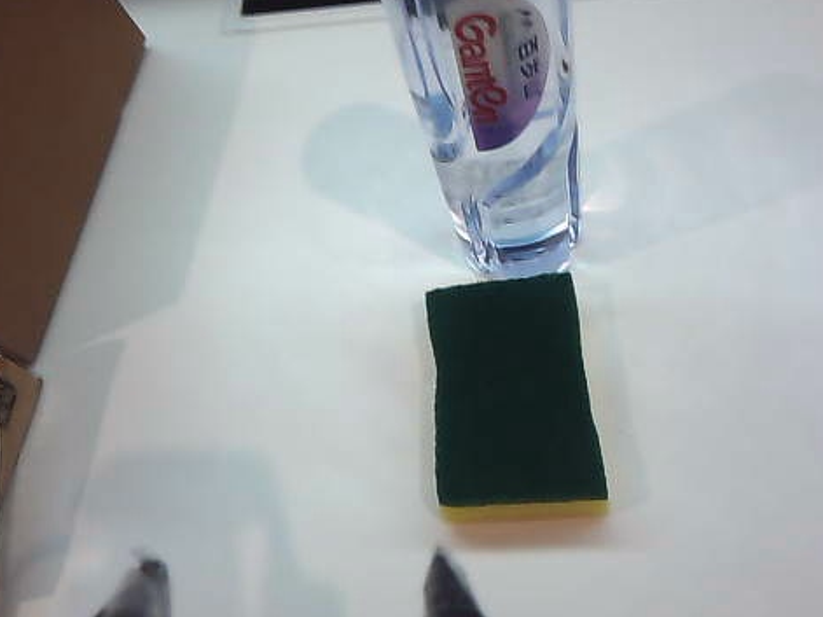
claw tip to the sponge distance: 0.259 m
